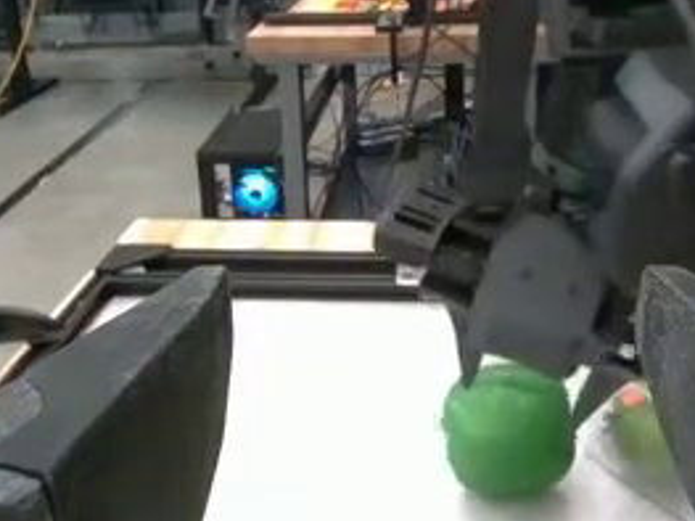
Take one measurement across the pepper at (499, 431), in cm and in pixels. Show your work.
True size ≈ 8.1 cm
Opposite edges: (442, 431), (574, 431)
Apparent size = 574 − 442 = 132 px
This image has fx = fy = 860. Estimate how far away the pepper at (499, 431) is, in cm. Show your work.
Depth = focal length × true size ÷ apparent size = 860 × 8.1 ÷ 132 = 52.8 cm
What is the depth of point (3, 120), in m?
4.120
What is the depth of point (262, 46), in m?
2.030
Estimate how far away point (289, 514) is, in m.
0.547
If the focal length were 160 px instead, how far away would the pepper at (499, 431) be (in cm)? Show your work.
Depth = focal length × true size ÷ apparent size = 160 × 8.1 ÷ 132 = 9.8 cm
